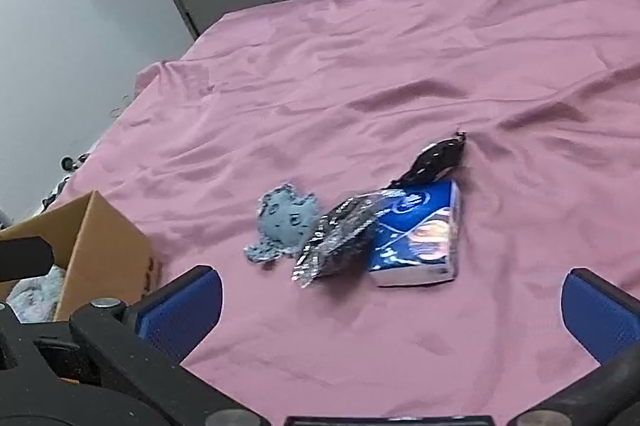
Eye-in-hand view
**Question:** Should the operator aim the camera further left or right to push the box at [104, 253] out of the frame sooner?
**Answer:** right

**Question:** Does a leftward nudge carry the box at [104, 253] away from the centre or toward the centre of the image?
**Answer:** away from the centre

